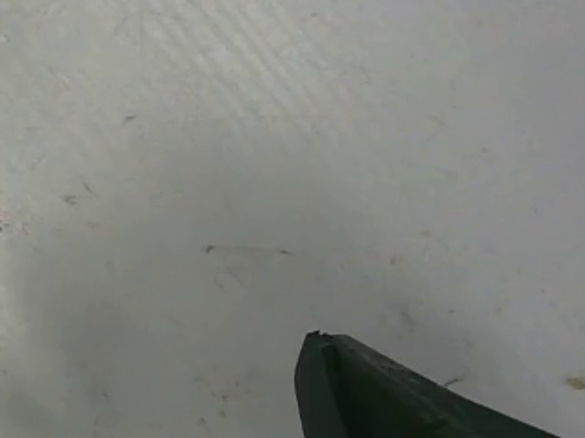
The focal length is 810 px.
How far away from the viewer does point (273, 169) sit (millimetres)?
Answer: 199 millimetres
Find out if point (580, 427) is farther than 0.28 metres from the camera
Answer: no
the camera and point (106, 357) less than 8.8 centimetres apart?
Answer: no
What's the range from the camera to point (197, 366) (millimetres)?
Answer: 201 millimetres
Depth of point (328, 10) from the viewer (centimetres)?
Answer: 19.7 centimetres
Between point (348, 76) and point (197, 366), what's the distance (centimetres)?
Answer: 7.9 centimetres
